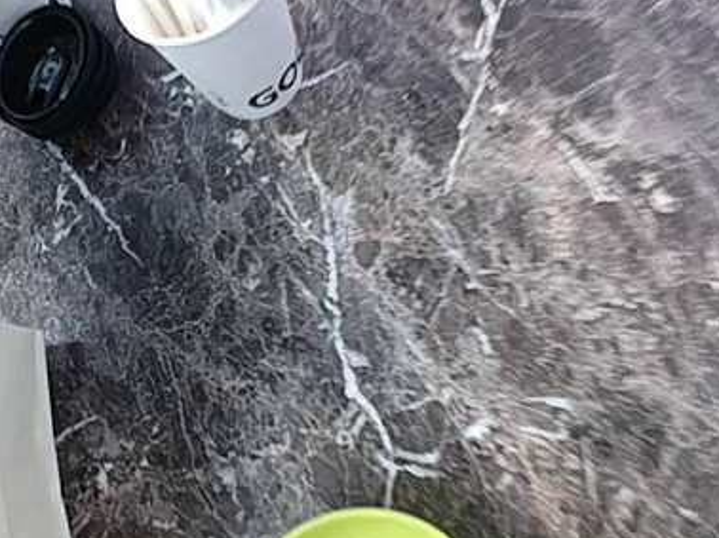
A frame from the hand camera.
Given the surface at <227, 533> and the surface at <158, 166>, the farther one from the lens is the surface at <158, 166>.
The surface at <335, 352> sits 352 mm from the camera.
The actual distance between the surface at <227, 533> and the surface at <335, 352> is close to 118 mm.
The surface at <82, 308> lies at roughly 383 mm from the camera.
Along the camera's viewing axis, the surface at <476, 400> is 335 mm out.
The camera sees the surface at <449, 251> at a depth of 357 mm.
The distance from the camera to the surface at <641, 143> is 355 mm.
